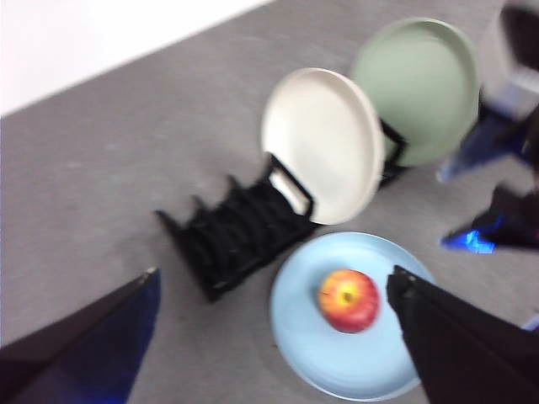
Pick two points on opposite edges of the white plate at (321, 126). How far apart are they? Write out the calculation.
Actual size ~ 19.1 cm
Edge pixels: (284, 78), (368, 202)
Apparent size = sqrt((368 - 284)**2 + (202 - 78)**2) = 150 px
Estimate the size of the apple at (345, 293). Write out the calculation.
Actual size ~ 7.1 cm
Edge pixels: (334, 271), (363, 329)
Apparent size = sqrt((363 - 334)**2 + (329 - 271)**2) = 65 px
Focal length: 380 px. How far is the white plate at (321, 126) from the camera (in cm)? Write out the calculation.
Depth = focal length * actual size / apparent size = 380 * 19.1 / 150 = 48.4 cm
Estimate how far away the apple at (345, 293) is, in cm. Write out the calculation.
Depth = focal length * actual size / apparent size = 380 * 7.1 / 65 = 41.5 cm
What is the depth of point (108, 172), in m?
0.632
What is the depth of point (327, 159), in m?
0.510
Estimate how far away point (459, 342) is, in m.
0.092
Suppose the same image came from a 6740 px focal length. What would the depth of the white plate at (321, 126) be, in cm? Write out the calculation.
Depth = focal length * actual size / apparent size = 6740 * 19.1 / 150 = 858.2 cm
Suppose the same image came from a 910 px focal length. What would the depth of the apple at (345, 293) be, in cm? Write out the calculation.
Depth = focal length * actual size / apparent size = 910 * 7.1 / 65 = 99.4 cm
